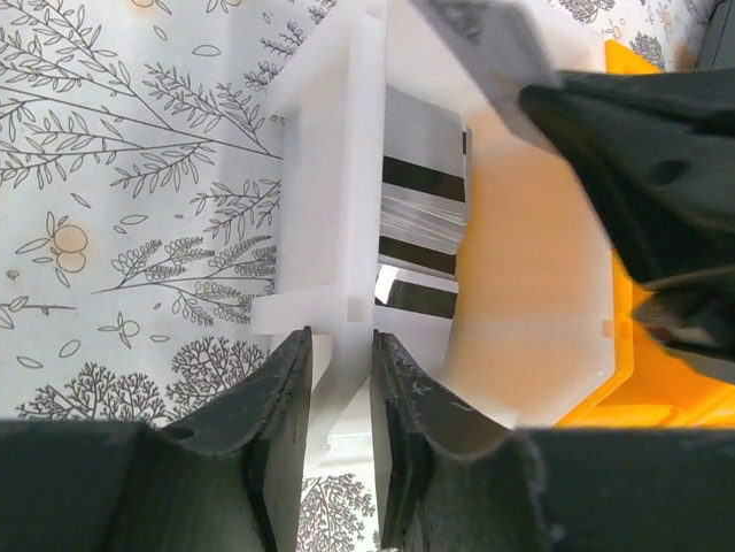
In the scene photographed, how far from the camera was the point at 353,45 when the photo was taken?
0.144 metres

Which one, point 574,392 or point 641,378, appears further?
point 641,378

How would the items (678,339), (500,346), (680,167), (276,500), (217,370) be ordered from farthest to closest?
(500,346) → (217,370) → (678,339) → (680,167) → (276,500)

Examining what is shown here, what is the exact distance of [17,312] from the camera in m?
0.156

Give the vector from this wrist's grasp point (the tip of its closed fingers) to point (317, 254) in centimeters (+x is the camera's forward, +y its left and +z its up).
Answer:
(1.9, 1.0, 2.8)

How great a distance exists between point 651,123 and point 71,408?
0.638 feet

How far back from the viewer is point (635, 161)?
124mm

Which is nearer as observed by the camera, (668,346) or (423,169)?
(668,346)

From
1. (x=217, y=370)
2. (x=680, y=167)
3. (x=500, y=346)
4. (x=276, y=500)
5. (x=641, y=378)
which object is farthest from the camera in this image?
(x=641, y=378)

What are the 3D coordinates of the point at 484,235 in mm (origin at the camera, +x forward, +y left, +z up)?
(238, -55, 19)

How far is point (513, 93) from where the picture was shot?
0.180 meters

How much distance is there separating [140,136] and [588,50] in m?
0.181

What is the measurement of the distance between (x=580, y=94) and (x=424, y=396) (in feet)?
0.367

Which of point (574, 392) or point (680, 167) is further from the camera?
point (574, 392)

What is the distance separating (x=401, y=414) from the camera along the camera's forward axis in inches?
3.34

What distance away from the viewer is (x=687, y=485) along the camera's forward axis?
0.031 meters

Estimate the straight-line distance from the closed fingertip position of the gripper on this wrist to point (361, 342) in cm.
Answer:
1.4

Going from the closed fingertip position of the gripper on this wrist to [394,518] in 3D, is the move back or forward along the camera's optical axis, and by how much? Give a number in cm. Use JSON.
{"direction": "back", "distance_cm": 5.8}

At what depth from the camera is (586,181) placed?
16.5cm

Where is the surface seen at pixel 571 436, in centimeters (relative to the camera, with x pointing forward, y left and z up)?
(3.3, -1.4, -1.1)

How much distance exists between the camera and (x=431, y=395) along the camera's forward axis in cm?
9.3

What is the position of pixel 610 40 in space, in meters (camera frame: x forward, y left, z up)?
(0.211, -0.102, 0.099)

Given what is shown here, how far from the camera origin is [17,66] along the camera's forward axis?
16.2 cm

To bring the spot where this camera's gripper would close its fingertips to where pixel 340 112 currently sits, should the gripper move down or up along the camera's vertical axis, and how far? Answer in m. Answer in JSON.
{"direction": "up", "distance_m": 0.073}

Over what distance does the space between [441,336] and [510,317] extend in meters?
0.034

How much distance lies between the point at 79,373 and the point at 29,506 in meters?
0.157

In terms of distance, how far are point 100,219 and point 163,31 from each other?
0.258 feet
